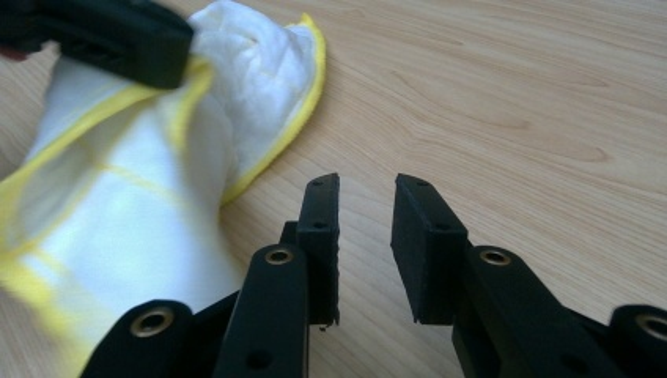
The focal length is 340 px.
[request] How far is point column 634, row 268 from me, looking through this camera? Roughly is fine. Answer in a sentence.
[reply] The depth is 6 inches.
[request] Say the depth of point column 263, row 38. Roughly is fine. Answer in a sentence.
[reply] That's 9 inches.
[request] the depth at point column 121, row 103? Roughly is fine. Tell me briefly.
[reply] Approximately 5 inches.
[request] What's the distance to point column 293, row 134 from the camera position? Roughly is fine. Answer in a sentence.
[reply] I'd estimate 8 inches.
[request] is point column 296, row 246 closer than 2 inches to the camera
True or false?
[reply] False
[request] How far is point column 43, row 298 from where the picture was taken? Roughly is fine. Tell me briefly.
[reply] Approximately 4 inches.
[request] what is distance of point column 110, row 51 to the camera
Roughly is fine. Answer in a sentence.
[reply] It's roughly 4 inches from the lens.
